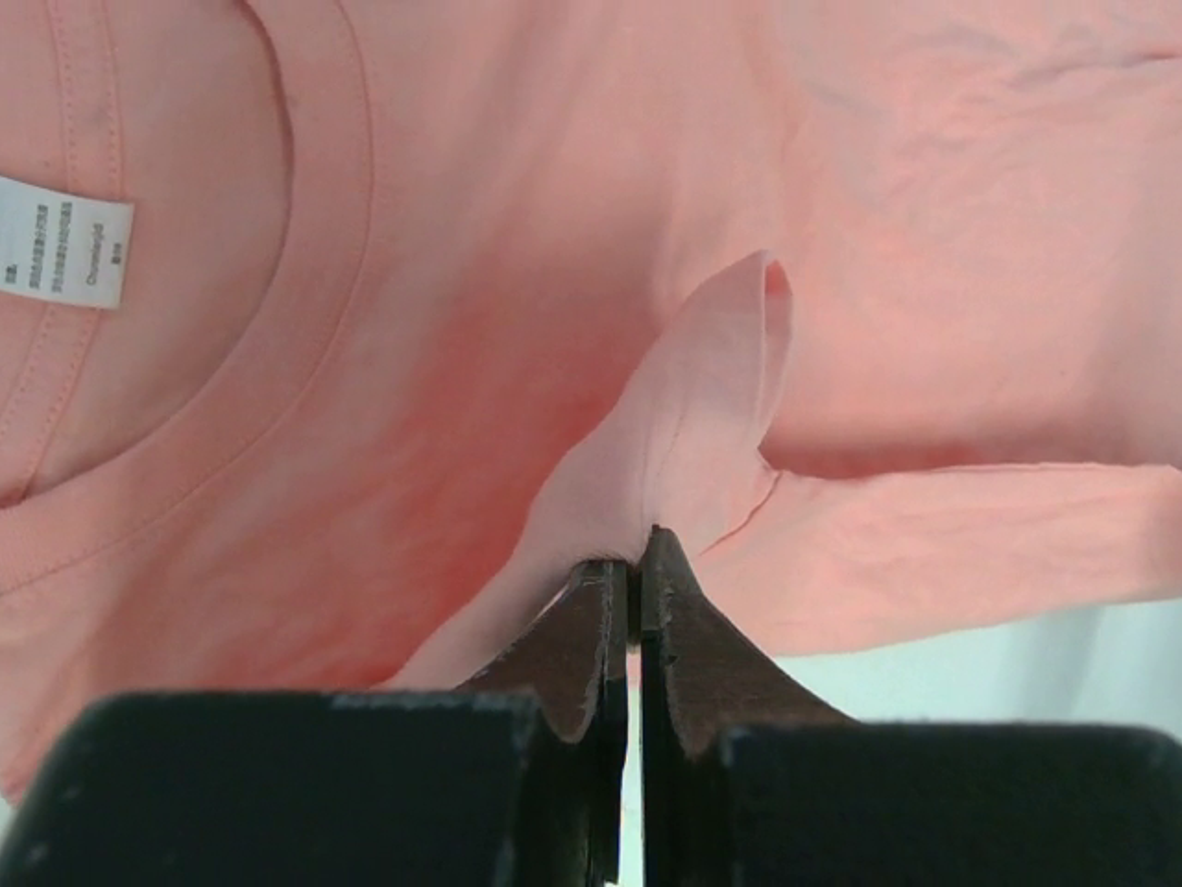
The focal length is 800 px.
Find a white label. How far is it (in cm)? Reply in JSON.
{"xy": [32, 241], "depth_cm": 18.1}
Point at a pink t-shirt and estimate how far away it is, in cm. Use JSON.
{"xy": [482, 387], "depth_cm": 24.9}
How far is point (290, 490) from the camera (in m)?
0.226
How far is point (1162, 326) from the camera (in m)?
0.468
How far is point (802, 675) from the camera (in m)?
0.367
